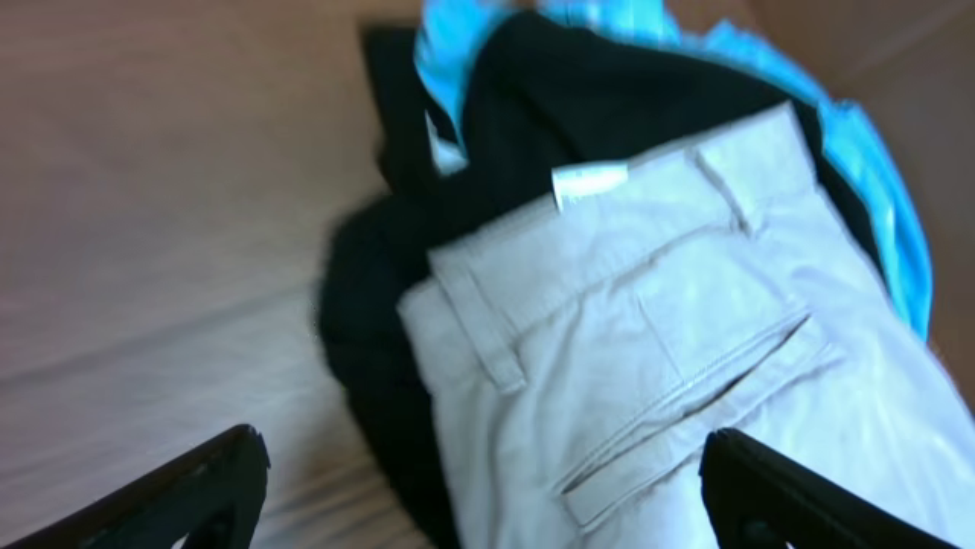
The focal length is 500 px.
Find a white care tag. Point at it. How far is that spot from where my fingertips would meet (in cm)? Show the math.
Where the fingertips would meet: at (482, 454), depth ≈ 9.5 cm
White care tag: at (584, 180), depth ≈ 21.0 cm
Forward = object depth − fingertip depth = 21.0 − 9.5 = 11.5 cm
Right of the fingertips ≈ 4.3 cm
Down from the fingertips ≈ -7.4 cm
Total distance = √(forward² + right² + down²) = √(11.5² + 4.3² + (-7.4)²) = 14.3 cm
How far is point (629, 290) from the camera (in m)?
0.198
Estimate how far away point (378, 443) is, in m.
0.201
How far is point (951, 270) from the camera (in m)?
0.332
